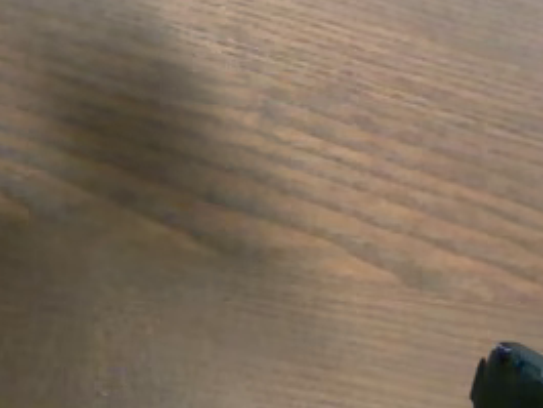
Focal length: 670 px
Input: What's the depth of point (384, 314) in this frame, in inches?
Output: 11.7
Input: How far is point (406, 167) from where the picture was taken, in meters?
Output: 0.328
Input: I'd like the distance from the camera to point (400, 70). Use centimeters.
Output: 34.8
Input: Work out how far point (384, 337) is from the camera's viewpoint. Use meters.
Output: 0.293
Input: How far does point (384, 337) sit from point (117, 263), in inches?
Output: 4.5
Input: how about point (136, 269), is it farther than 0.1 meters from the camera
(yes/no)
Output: Yes.
